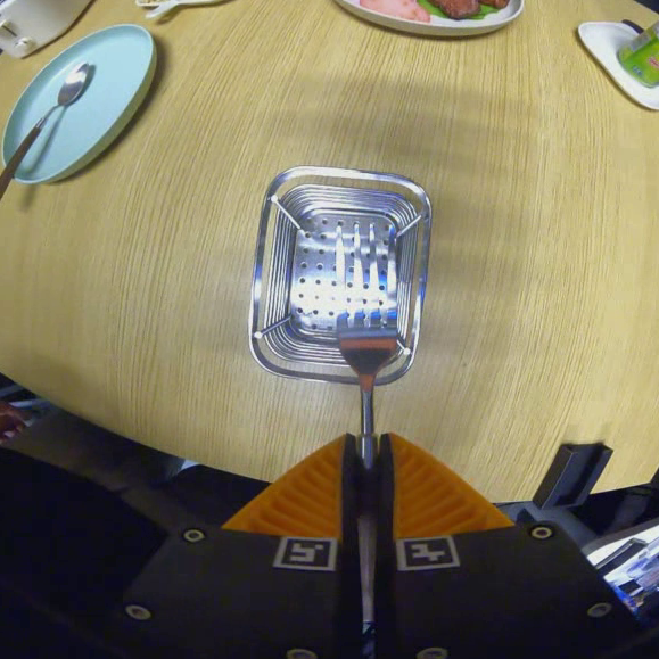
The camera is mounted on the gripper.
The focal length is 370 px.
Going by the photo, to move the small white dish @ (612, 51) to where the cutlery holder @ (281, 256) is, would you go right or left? left
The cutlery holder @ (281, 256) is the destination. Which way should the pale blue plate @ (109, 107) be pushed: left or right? right
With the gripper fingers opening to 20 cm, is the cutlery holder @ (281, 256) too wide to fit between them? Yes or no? no
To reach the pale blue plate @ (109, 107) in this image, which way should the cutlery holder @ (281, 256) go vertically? up
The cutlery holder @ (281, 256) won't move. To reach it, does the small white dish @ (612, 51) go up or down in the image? down
